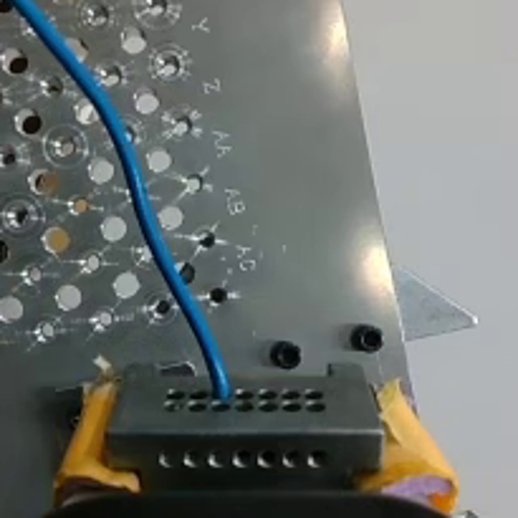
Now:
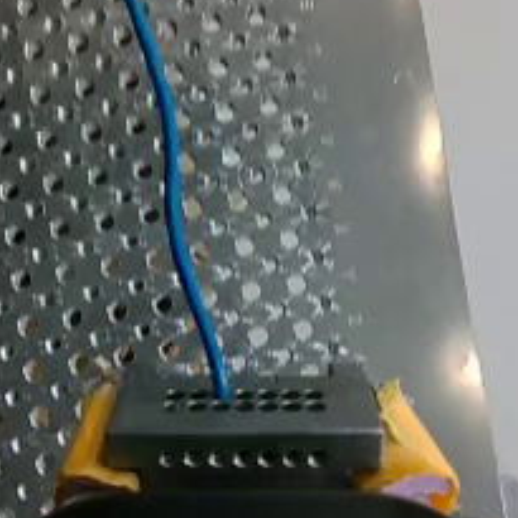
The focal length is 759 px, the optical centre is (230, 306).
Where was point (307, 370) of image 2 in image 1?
[153, 153]
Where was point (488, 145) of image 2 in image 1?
out of view
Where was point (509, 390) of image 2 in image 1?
[402, 175]
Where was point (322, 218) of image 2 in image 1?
out of view
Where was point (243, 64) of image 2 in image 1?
out of view
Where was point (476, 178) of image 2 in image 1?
out of view
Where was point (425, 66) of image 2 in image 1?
out of view
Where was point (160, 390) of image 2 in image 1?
on the gripper
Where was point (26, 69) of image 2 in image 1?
out of view
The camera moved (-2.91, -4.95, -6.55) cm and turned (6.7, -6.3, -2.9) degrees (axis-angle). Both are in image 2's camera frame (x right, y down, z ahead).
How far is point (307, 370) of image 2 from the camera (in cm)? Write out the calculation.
In image 1: (153, 153)
Lens distortion: small
With the camera's turn undone = (153, 153) rotated by (-6.7, 6.3, 2.9) degrees = (243, 243)
Parallax in y = 243 - 370 = -127 px
Pixels from centre = 243 - 306 = -63 px
Depth = (focal length * move down - pixels from centre * move ahead) / parallax = (759 * (-4.95) - (-63) * (-6.55)) / (-127) = (-3757.05 - 412.65) / (-127) = -4169.7 / (-127) = 32.8 cm
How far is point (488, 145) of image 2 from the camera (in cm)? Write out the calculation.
In image 1: out of view, so can't triangulate
Estimated depth: about 33.9 cm
